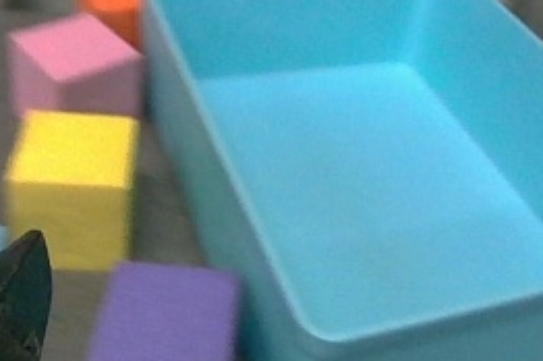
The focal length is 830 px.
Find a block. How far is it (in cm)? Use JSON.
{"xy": [71, 160], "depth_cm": 43.0}
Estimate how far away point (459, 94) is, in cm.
62.2
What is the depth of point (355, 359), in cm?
32.4
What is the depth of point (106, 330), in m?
0.35
